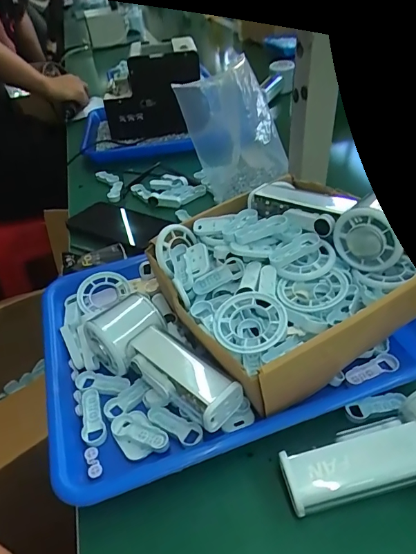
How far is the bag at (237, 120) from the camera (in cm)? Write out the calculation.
Edges: (211, 76), (255, 188)
Real size ≈ 15.8 cm
Size in the image = √((255 - 211)² + (188 - 76)²) = 120 px
Focal length ≈ 410 px
Distance = focal length × real size / size in the image = 410 × 15.8 / 120 = 54.0 cm
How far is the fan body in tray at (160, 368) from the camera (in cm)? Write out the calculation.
Edges: (100, 311), (222, 425)
Real size ≈ 14.2 cm
Size in the image = √((222 - 100)² + (425 - 311)²) = 167 px
Distance = focal length × real size / size in the image = 410 × 14.2 / 167 = 34.9 cm
